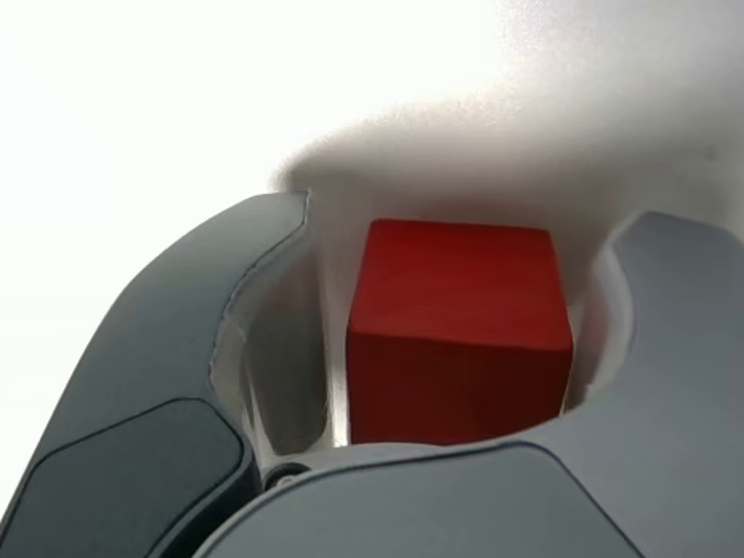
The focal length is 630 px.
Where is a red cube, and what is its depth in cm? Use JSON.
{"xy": [460, 339], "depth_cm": 10.7}
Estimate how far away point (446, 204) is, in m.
0.14
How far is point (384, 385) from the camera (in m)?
0.11
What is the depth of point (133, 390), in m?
0.08
